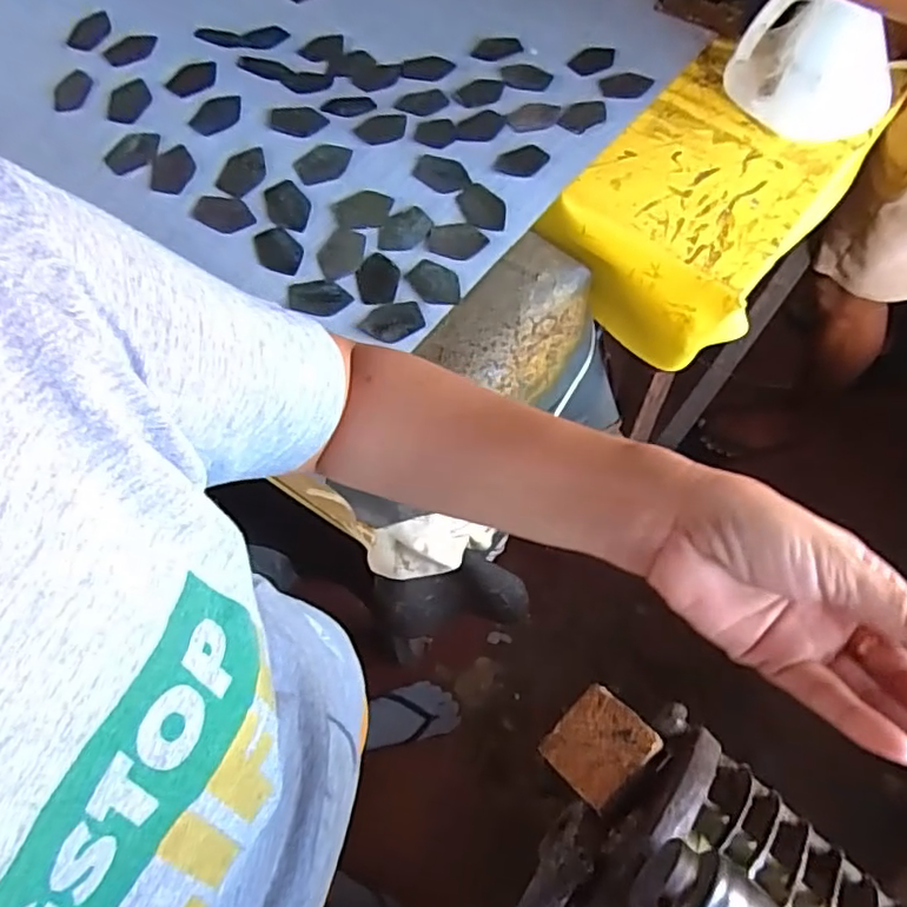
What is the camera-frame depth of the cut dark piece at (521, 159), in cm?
65.2
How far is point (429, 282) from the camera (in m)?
0.602
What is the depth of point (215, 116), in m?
0.653
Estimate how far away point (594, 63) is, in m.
0.717
